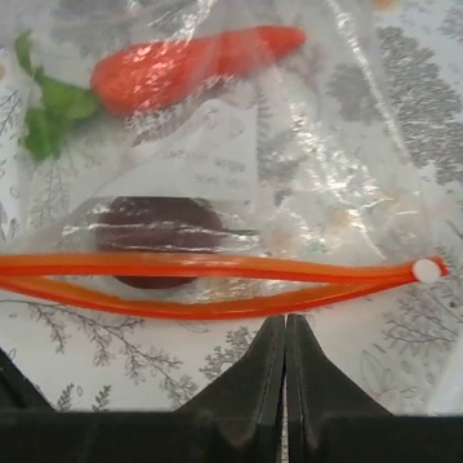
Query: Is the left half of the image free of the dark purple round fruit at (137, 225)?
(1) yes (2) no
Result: (2)
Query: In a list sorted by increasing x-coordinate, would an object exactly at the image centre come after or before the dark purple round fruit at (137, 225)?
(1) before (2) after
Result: (2)
